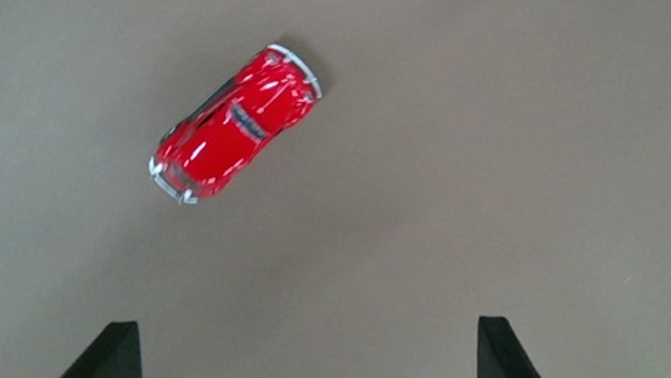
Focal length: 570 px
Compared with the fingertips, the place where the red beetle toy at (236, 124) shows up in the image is higher.
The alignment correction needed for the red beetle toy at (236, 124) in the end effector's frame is 0.05 meters to the left and 0.04 meters up.
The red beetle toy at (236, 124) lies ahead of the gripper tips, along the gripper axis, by 0.17 meters.
